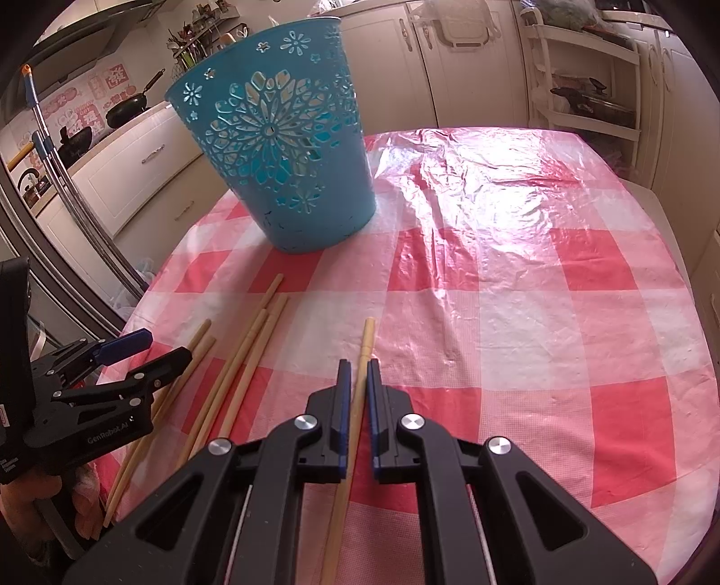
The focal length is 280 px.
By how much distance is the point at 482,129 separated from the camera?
280mm

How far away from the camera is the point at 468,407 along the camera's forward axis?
10.6cm

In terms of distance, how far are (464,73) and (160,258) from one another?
145.0cm

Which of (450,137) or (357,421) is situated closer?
(357,421)

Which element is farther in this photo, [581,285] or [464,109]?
[464,109]

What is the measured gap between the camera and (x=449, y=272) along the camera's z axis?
15.7 centimetres

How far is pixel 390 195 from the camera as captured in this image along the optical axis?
0.748ft

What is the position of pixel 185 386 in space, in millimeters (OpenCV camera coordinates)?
(-122, 59, 158)

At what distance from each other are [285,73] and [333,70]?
0.107 ft

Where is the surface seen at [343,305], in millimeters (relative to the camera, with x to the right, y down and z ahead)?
(-10, 2, 166)

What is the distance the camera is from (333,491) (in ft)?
0.322

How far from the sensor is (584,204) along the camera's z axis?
0.157 m

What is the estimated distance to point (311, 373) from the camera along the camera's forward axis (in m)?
0.141

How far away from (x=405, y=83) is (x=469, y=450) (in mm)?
1125

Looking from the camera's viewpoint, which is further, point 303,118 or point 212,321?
point 212,321

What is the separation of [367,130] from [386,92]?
200 millimetres

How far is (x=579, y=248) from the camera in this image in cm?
13.7

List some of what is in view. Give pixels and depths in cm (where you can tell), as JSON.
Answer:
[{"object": "tall turquoise cut-out basket", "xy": [279, 158], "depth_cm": 14.5}, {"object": "single chopstick", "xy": [366, 338], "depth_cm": 14.4}, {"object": "white shelf rack", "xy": [592, 126]}]
